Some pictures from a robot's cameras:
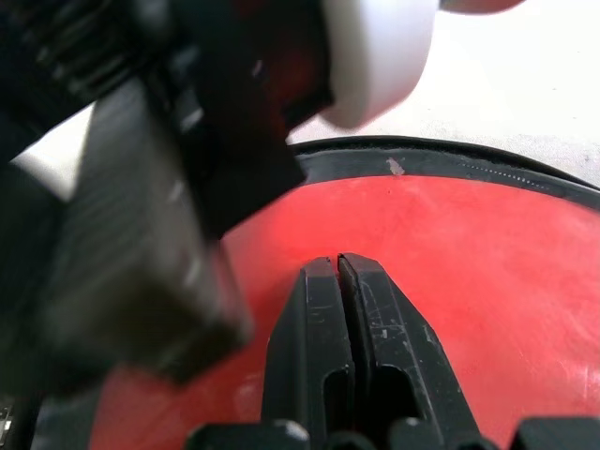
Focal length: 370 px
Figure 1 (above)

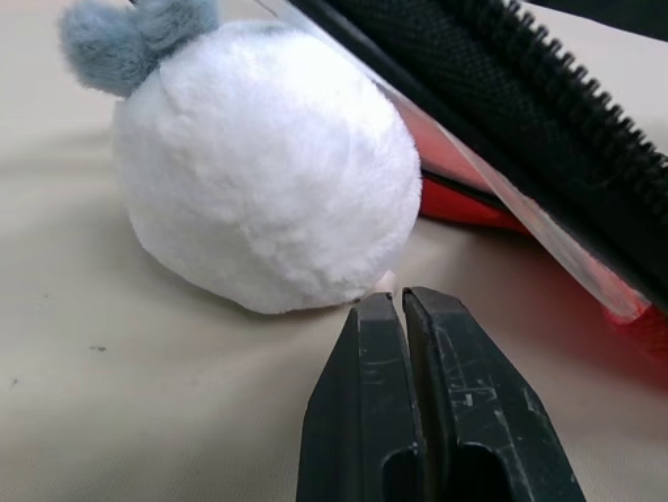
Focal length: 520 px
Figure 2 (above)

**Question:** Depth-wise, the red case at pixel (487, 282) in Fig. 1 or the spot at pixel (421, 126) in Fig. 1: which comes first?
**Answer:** It's the red case at pixel (487, 282) in Fig. 1.

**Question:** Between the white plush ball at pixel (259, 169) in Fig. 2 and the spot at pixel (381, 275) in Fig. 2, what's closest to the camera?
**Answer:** The white plush ball at pixel (259, 169) in Fig. 2 is closer to the camera.

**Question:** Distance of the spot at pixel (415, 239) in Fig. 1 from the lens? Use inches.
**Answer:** Its depth is about 4.4 inches.

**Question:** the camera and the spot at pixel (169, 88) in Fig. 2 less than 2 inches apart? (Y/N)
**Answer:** N.

